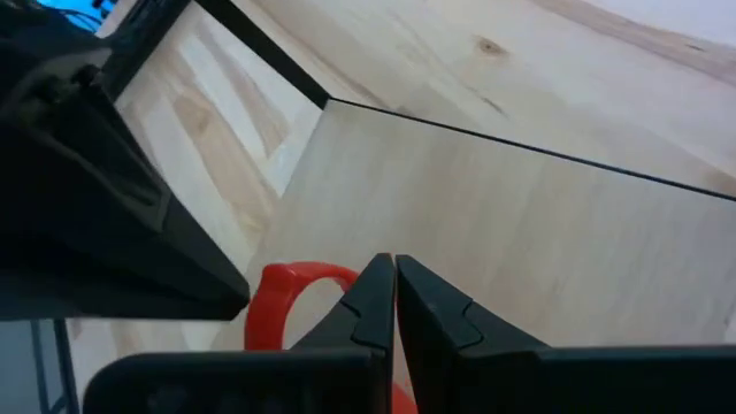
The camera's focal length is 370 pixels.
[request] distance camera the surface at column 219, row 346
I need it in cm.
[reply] 21.3 centimetres.
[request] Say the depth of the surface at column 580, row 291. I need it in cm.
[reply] 13.6 centimetres.
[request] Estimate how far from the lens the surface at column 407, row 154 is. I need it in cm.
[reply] 18.7 centimetres.
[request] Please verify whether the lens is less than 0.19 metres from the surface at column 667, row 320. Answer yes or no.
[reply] Yes.
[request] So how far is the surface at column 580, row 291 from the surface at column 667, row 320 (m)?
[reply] 0.026 metres.
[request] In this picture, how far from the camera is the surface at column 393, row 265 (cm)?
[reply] 9.8 centimetres.
